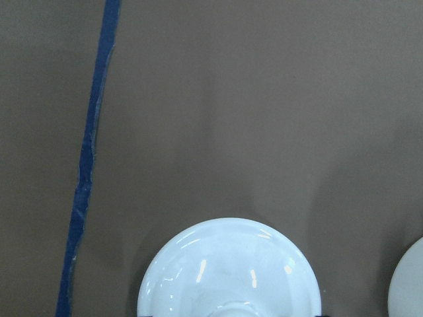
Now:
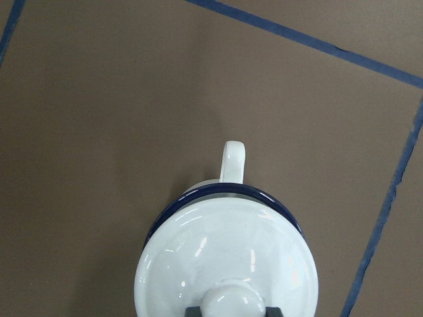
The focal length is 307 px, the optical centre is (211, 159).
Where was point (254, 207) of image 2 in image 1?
moved
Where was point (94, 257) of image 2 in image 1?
out of view
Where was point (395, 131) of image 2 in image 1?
out of view
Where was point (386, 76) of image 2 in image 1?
out of view
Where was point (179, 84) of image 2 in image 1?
[365, 99]
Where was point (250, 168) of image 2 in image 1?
out of view
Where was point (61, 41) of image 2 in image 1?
[183, 68]
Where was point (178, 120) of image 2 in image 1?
[373, 153]
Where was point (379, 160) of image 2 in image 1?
out of view
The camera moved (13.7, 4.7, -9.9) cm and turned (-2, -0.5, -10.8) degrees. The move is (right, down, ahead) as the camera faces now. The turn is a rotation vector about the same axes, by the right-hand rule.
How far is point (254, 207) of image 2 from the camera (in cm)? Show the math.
Match in image 1: it moved, so can't triangulate
Depth: about 16.4 cm
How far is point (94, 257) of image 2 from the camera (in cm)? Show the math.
Match in image 1: out of view, so can't triangulate
Depth: about 29.8 cm
